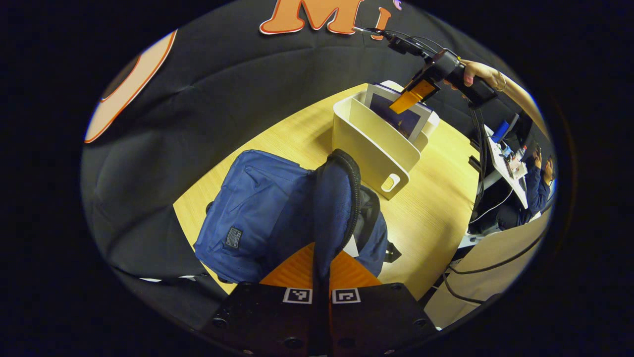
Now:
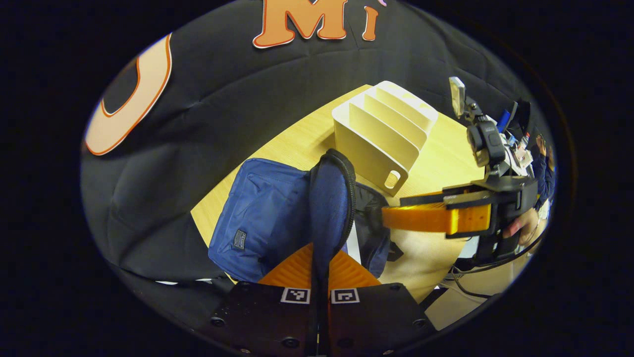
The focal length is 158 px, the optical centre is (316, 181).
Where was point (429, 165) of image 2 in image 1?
[426, 170]
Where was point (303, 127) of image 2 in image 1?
[298, 120]
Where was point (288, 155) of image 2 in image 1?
[280, 149]
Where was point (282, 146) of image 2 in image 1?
[274, 139]
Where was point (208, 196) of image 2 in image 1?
[192, 189]
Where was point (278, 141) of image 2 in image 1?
[270, 134]
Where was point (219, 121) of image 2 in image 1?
[209, 108]
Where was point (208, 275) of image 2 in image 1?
[191, 272]
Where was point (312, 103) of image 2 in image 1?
[310, 96]
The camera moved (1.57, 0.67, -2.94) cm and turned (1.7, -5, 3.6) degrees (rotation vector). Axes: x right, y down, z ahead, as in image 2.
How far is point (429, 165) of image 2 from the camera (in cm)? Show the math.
Match in image 1: (426, 170)
Lens distortion: too large to triangulate
Depth by eye ≈ 42.2 cm
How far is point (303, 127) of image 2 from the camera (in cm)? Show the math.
Match in image 1: (298, 120)
Lens distortion: too large to triangulate
Depth by eye ≈ 54.6 cm
